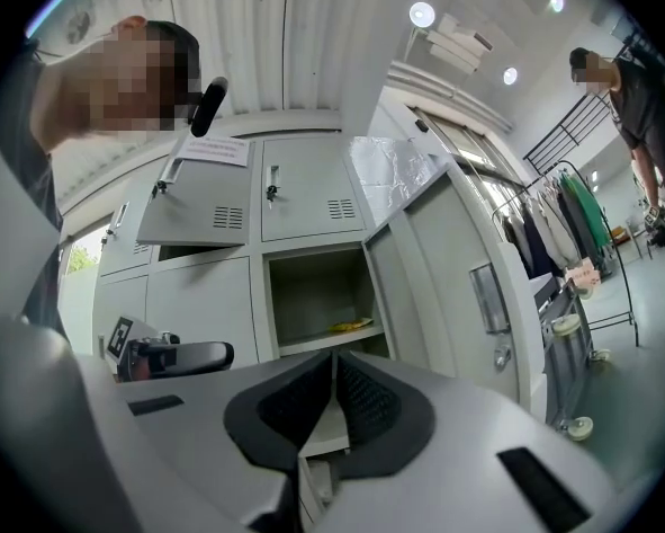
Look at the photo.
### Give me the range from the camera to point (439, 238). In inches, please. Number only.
9.5

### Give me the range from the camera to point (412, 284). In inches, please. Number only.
11.3

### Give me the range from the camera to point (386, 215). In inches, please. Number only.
21.6

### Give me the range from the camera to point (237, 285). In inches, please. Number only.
13.5

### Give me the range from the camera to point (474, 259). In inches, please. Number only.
7.6

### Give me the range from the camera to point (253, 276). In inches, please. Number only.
14.0

